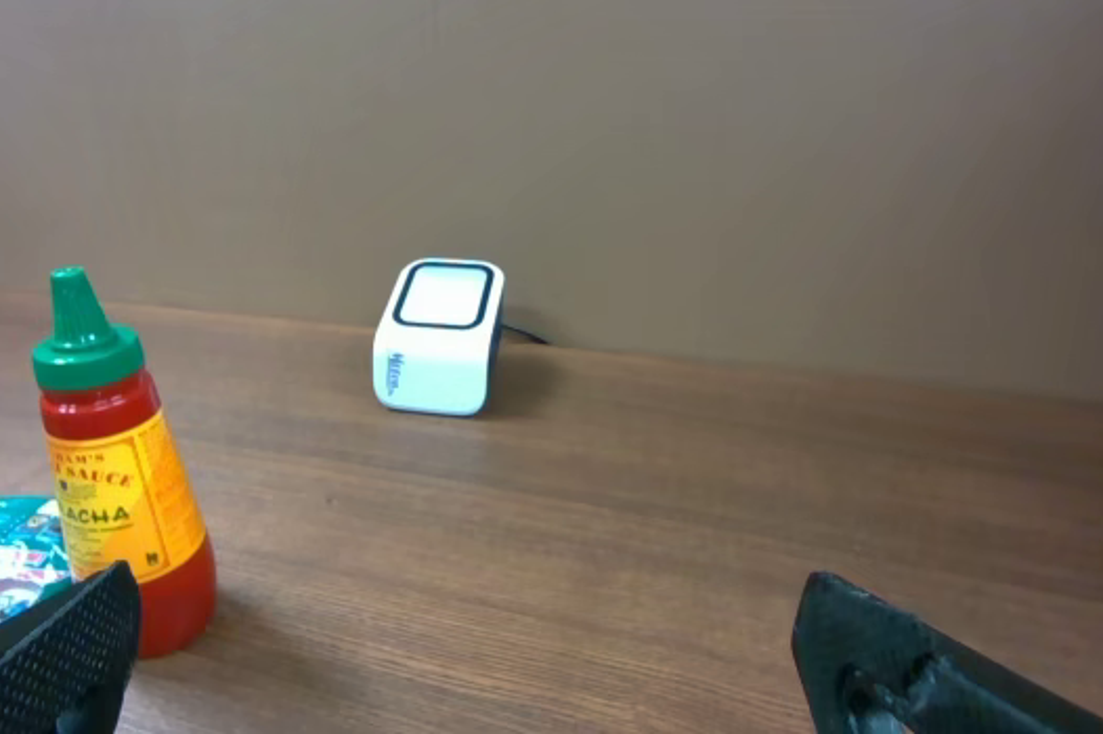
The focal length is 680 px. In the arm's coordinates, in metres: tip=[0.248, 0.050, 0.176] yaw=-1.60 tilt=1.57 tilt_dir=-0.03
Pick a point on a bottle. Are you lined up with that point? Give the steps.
Bottle: pixel (131, 521)
Where the gripper would land if lowered vertically: below the image
Offset right in the image ≈ -0.142 m
Offset up in the image ≈ 0.157 m
Image right, in the arm's axes = (cos(yaw), sin(yaw)) = (cos(-1.60), sin(-1.60)) = (-0.029, -1.000)
Image up, in the arm's axes = (-sin(yaw), cos(yaw)) = (1.000, -0.029)
Move = offset right * image right + offset up * image up = -0.142 * (-0.029, -1.000) + 0.157 * (1.000, -0.029) = (0.161, 0.137) m
Goal = tip + move = (0.248, 0.050) + (0.161, 0.137) = (0.409, 0.187) m
Distance to move = sqrt(0.161^2 + 0.137^2) = 0.211 m
Lined up (within 0.02 m)? 0.211 >= 0.02, so no
